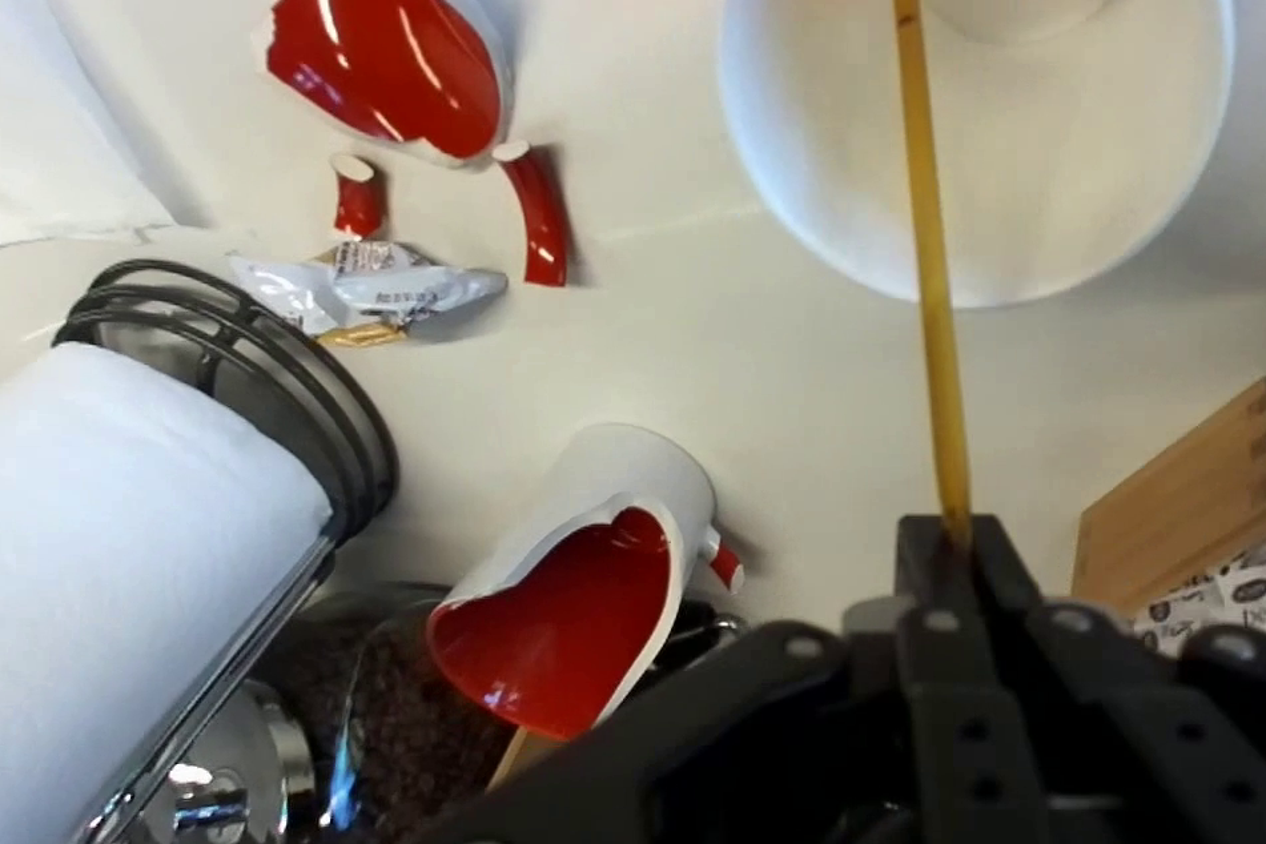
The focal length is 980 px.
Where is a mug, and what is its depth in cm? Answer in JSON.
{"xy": [551, 623], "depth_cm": 41.7}
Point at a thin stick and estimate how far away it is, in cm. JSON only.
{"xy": [953, 501], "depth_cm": 16.4}
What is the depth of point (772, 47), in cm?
18.3
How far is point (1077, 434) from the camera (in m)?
0.35
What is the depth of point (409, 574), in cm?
56.2
